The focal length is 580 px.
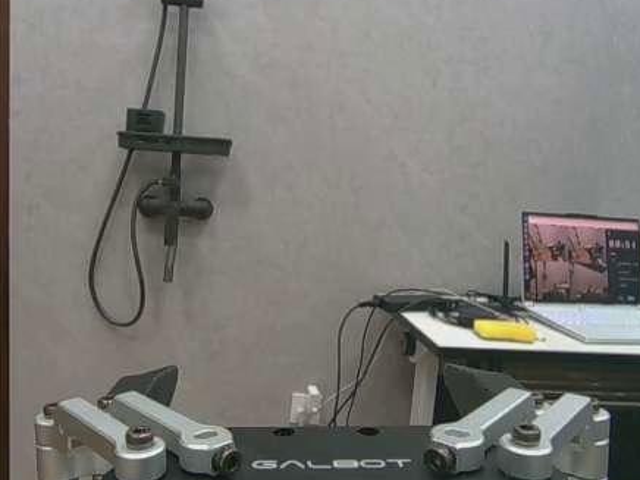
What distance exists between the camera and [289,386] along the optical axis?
5.345 feet

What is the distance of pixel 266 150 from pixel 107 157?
0.417m

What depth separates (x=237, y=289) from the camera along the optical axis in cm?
157.4

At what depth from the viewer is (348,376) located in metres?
1.640

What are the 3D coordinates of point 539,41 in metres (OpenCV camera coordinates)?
(0.600, -0.543, 1.619)

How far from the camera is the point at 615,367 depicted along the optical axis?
1202mm

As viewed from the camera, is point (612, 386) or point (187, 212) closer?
point (612, 386)

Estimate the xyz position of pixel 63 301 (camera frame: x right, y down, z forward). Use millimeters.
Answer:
(-687, 166, 1505)

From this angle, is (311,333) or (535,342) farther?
(311,333)

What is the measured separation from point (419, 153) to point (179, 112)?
25.63 inches

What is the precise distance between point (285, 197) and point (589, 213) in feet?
2.867

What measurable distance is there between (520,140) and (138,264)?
1093 mm

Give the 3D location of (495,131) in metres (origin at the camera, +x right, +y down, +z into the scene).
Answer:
(0.483, -0.300, 1.631)

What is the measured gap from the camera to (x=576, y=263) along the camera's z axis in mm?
1494

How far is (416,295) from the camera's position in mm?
1444

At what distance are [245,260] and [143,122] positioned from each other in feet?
1.483

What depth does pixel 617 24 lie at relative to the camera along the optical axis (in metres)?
1.647

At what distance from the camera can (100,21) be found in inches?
56.70

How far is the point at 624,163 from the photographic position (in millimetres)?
1698

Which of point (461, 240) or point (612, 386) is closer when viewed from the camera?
point (612, 386)

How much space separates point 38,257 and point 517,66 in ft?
4.569
